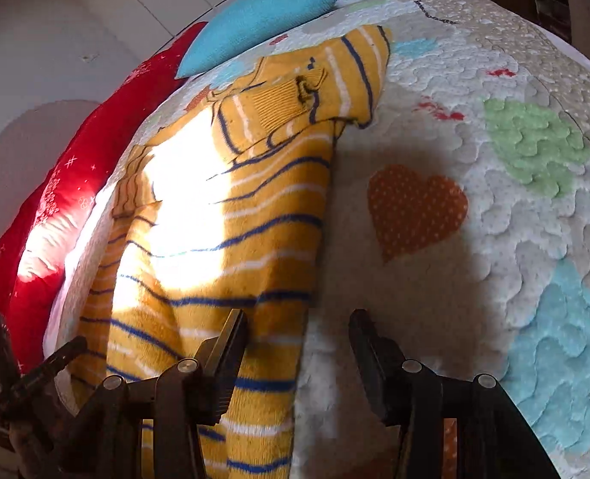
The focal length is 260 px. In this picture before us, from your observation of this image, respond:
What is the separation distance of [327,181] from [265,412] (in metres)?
0.130

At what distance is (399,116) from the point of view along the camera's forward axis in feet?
0.546

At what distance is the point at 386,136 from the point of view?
16.3 cm

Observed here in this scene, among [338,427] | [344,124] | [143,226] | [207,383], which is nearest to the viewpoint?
[207,383]

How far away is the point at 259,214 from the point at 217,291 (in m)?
0.052

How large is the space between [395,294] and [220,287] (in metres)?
0.098

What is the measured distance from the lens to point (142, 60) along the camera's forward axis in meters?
1.688

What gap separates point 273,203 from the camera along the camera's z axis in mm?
152

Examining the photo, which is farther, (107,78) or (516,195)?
(107,78)

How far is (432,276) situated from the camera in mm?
108

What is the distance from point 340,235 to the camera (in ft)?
0.476

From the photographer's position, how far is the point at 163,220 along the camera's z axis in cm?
23.8

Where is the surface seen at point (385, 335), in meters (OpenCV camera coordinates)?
(0.041, 0.043, 0.108)

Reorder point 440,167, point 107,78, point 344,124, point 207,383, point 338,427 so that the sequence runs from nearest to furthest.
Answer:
point 207,383, point 338,427, point 440,167, point 344,124, point 107,78

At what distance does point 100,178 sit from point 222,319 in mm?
683

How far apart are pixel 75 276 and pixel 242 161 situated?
1.565 feet

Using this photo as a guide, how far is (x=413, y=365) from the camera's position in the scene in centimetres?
7.3

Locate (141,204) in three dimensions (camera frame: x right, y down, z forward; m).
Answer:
(-0.186, -0.043, 0.278)

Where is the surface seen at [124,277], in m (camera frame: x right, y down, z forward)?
(-0.147, 0.032, 0.192)

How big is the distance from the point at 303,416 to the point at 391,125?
18.9 centimetres

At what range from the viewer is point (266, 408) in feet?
0.334

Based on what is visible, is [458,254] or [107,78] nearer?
[458,254]

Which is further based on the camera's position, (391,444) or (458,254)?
(458,254)
